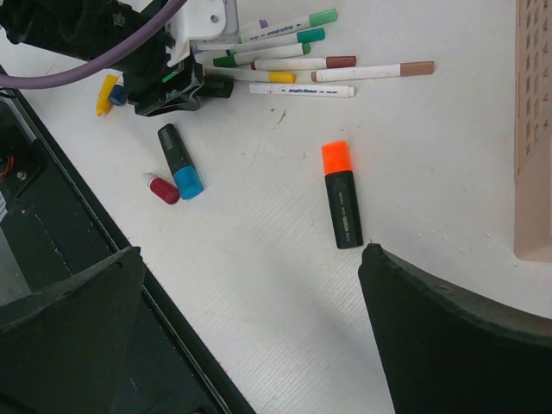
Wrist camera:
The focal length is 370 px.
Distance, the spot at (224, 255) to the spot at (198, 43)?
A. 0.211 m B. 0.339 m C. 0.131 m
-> A
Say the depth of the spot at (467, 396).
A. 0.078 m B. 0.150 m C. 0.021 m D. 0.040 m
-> A
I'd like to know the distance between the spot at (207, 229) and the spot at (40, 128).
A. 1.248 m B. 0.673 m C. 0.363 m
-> C
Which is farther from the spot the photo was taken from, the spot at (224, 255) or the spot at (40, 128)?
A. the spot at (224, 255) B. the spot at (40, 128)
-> B
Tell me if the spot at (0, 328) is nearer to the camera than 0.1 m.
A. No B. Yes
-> B
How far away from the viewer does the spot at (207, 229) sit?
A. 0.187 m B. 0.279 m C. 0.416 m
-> C
